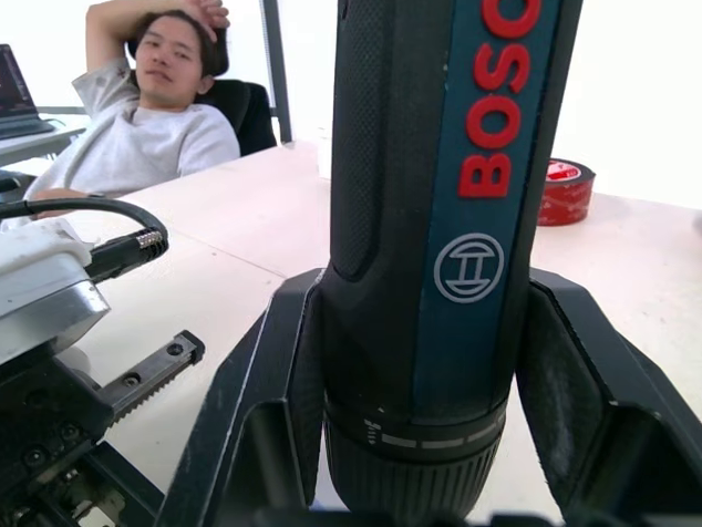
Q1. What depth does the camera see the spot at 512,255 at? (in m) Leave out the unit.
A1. 0.068

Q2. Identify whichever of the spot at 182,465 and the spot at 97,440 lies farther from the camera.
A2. spot at 97,440

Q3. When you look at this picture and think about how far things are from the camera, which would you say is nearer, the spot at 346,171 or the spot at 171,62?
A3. spot at 346,171

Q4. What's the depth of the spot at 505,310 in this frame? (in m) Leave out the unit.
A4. 0.072

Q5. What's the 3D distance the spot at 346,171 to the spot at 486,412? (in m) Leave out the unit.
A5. 0.051

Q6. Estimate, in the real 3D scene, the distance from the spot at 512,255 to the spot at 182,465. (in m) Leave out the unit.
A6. 0.056

